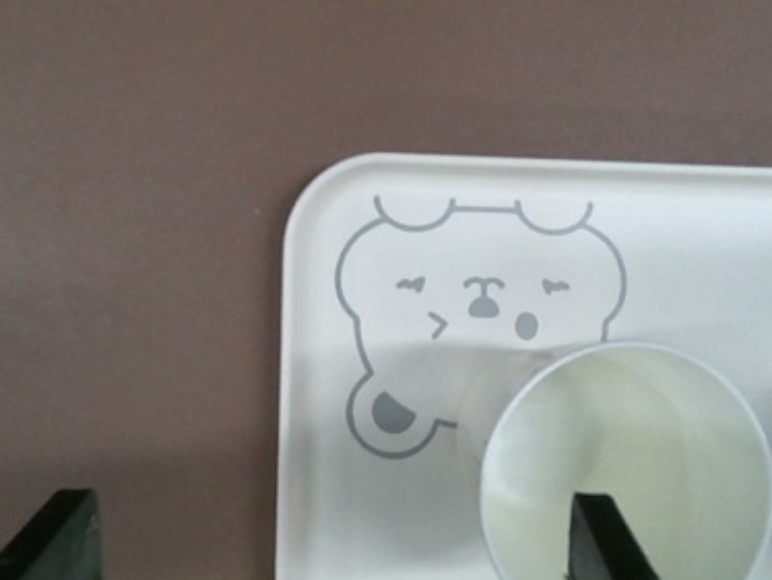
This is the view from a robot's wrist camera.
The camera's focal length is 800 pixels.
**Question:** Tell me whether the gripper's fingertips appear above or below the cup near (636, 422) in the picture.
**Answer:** below

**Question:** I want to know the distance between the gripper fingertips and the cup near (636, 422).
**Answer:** around 15.0 cm

